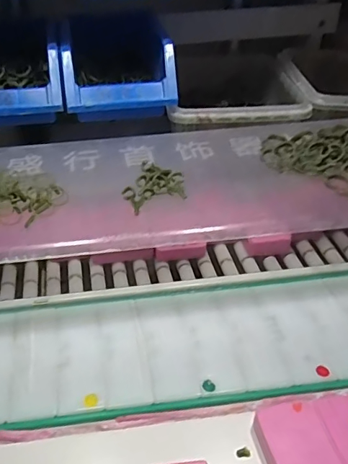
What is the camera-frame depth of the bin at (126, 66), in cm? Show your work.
Edge pixels: (61, 66), (175, 66)
Physical size parallel to the image plane ≈ 13.8 cm
Size in pixels = 175 - 61 = 114 px
Focal length ≈ 470 px
Distance = focal length * physical size / size in pixels = 470 * 13.8 / 114 = 56.9 cm
